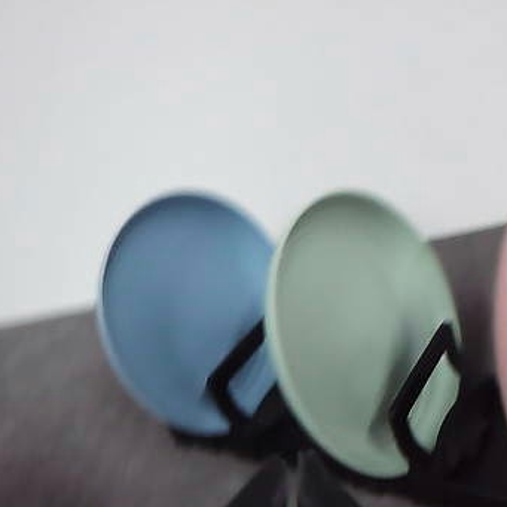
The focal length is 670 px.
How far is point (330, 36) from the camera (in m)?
0.663
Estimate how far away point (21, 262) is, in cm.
86.0
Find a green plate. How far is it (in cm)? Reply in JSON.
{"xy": [357, 289], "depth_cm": 49.0}
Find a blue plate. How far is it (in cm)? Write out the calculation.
Location: (182, 289)
Endpoints: (147, 408), (211, 197)
Size in pixels = √((211 - 147)² + (408 - 197)²) = 220 px
Actual size ≈ 18.0 cm
Depth = focal length × actual size / size in pixels = 670 × 18.0 / 220 = 54.8 cm
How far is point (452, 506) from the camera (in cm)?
44.7
